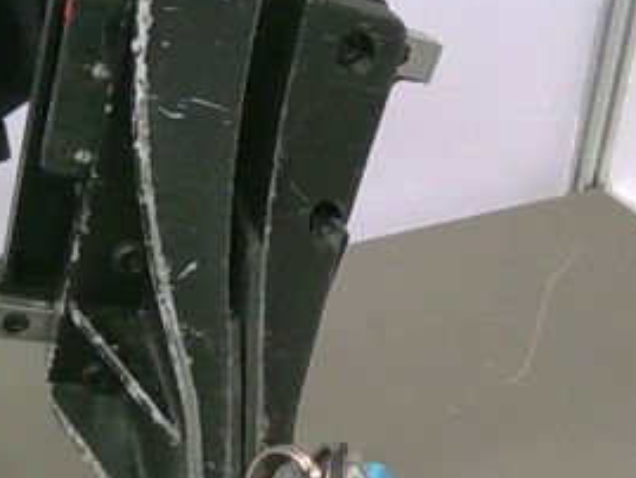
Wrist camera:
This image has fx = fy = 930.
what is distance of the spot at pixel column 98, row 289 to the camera Approximately 19.6 cm.
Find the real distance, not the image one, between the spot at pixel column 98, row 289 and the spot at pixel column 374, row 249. The distance is about 68.0 cm.
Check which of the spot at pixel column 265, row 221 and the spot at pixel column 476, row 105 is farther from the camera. It's the spot at pixel column 476, row 105.
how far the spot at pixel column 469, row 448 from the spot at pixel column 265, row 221 About 50.2 cm.
